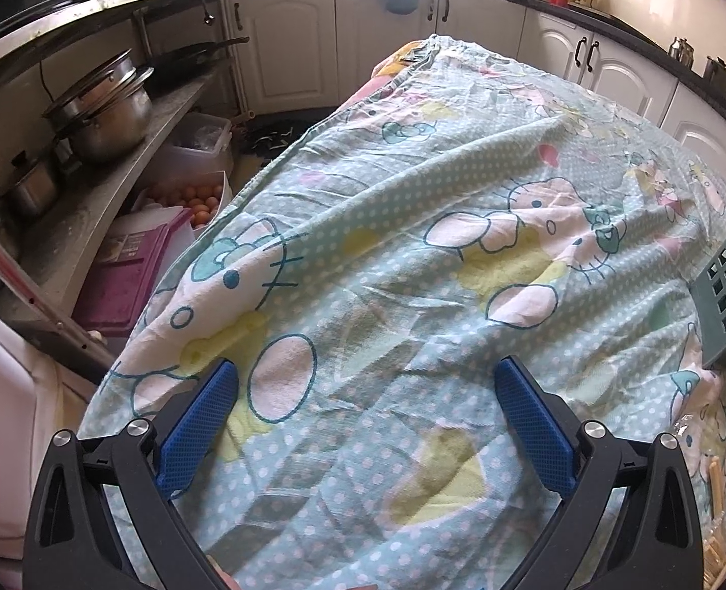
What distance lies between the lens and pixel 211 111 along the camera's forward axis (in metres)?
1.001

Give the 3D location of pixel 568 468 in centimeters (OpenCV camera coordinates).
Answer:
(5.4, 4.6, 6.0)

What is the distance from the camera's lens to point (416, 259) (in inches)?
5.21

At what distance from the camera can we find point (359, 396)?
10.3 centimetres

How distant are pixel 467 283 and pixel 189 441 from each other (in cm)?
11.7

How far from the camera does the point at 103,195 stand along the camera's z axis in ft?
1.276

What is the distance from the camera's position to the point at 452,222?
5.68 inches

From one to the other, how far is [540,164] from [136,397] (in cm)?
26.1

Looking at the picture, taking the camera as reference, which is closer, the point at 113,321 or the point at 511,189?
the point at 511,189

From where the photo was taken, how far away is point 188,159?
704mm

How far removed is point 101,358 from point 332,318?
0.461 m

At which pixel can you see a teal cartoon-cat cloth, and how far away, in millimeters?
(412, 259), 132 millimeters

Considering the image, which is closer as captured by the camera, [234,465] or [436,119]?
[234,465]

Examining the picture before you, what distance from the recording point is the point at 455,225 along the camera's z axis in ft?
0.468

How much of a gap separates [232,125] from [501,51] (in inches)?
46.35

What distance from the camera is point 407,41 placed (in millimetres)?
953

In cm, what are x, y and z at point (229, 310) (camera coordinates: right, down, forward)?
(-5.2, 0.6, 11.5)

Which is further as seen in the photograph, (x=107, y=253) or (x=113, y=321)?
(x=107, y=253)
